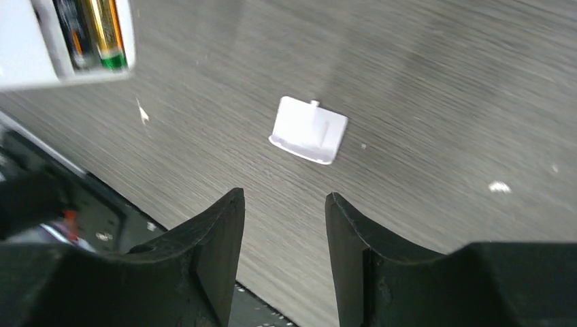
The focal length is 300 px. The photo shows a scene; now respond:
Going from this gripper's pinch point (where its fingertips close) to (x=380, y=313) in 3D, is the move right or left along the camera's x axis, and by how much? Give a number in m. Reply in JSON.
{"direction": "right", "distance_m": 0.023}

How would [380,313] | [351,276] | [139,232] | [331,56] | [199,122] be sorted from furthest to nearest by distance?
[139,232] → [199,122] → [331,56] → [351,276] → [380,313]

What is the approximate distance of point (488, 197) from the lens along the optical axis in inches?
6.98

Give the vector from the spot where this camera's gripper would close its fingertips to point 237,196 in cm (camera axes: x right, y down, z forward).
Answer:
(-2.1, -0.2, -1.7)

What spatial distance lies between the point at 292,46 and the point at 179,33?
9.6cm

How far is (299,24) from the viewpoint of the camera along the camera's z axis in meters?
0.193

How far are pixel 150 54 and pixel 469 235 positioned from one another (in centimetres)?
27.6

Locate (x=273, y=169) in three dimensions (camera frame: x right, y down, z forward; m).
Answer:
(-0.013, 0.004, 0.230)

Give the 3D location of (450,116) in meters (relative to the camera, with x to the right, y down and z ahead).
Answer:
(0.096, -0.028, 0.174)

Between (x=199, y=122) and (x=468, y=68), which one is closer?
(x=468, y=68)

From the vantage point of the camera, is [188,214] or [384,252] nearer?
[384,252]

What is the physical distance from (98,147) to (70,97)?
0.188ft

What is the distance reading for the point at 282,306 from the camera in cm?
26.5

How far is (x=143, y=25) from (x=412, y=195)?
0.811ft

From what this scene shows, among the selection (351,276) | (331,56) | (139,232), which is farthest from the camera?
(139,232)

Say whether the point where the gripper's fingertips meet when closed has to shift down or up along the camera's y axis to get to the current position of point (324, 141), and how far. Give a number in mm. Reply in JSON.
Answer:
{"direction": "up", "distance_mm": 33}

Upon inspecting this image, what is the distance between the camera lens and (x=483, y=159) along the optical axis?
0.173m

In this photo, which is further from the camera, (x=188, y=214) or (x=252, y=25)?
(x=188, y=214)

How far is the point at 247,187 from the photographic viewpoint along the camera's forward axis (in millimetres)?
244

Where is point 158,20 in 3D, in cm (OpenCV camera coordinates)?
(-10.6, -11.6, 23.4)

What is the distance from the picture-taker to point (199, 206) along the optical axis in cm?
27.1

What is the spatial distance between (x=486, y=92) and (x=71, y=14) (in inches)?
7.92

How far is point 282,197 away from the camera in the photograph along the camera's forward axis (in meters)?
0.234

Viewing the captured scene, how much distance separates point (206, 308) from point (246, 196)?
0.547 feet

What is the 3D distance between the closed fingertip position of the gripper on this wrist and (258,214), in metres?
0.103

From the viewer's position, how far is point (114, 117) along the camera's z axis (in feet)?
0.927

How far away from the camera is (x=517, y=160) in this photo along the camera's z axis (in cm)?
16.7
